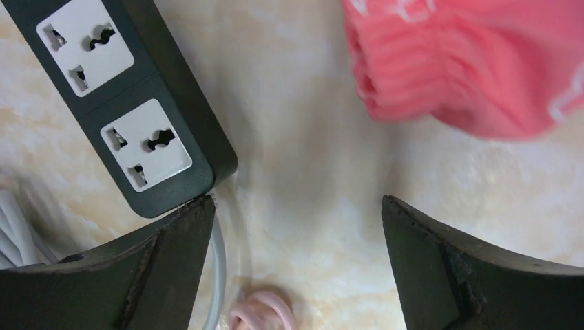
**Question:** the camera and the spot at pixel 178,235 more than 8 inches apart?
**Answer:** no

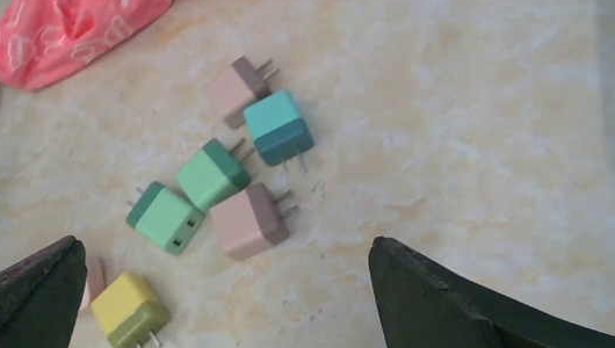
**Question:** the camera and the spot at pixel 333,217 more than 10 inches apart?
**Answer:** yes

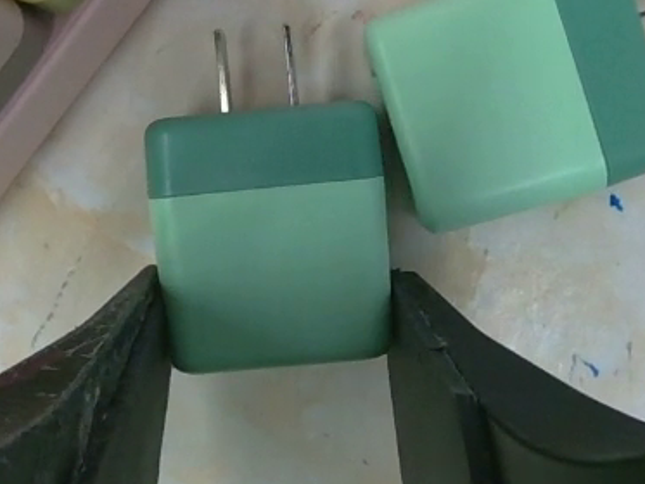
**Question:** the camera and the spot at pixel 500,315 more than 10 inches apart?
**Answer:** no

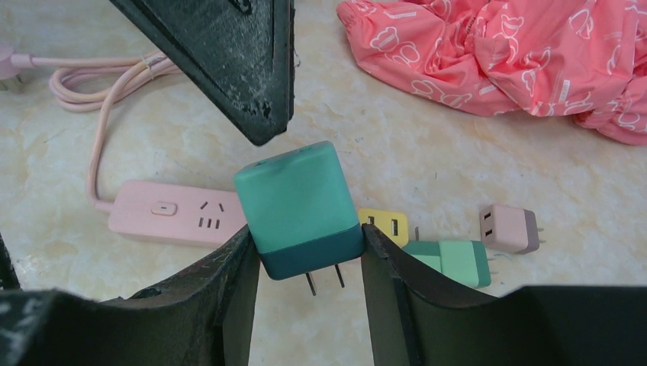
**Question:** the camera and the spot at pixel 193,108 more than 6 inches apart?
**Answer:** yes

